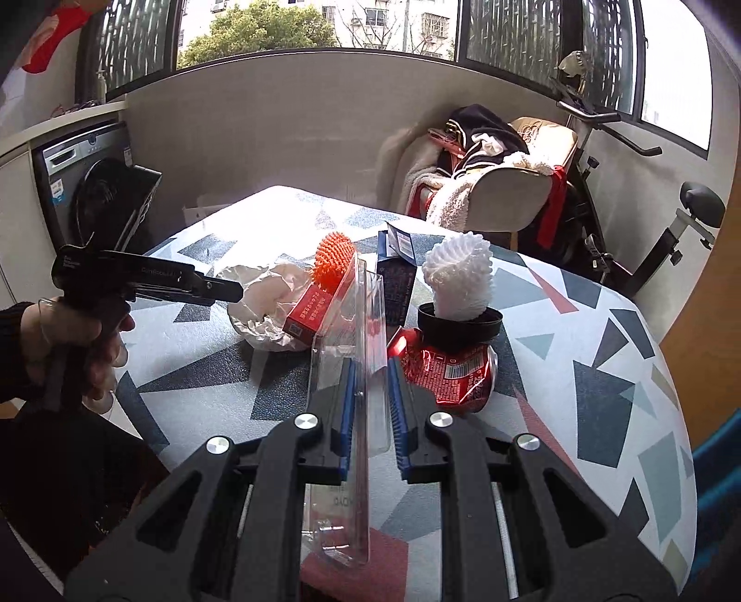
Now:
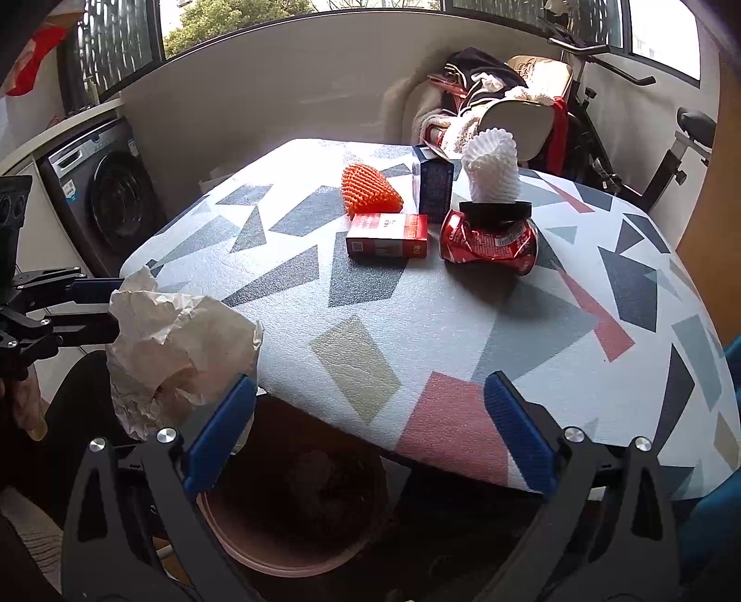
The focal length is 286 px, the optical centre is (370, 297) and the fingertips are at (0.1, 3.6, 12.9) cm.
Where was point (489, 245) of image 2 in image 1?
[437, 376]
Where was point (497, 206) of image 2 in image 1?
[457, 325]
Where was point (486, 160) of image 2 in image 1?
[451, 275]
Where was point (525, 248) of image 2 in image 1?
[476, 392]
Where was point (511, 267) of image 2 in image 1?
[457, 409]
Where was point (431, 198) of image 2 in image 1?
[387, 301]
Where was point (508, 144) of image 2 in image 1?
[481, 256]
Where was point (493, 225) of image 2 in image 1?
[448, 347]
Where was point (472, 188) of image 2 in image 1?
[434, 296]
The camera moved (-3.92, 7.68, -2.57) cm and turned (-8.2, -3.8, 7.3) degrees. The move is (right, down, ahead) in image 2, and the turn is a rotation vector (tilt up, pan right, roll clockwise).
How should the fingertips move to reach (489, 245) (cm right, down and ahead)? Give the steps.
Match in image 1: (437, 376)
Lens distortion: too large to triangulate
Estimated depth ≈ 26.3 cm
Right of the camera ≈ 11.8 cm
Down from the camera ≈ -5.1 cm
Offset = (right, down, depth) - fingertips = (11.8, -5.1, 26.3) - (0.1, 3.6, 12.9) = (11.7, -8.7, 13.4) cm
Between the fingers? no
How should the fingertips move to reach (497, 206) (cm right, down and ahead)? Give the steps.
Match in image 1: (457, 325)
Lens distortion: too large to triangulate
Estimated depth ≈ 27.8 cm
Right of the camera ≈ 13.8 cm
Down from the camera ≈ -9.9 cm
Offset = (right, down, depth) - fingertips = (13.8, -9.9, 27.8) - (0.1, 3.6, 12.9) = (13.7, -13.5, 14.9) cm
Between the fingers? no
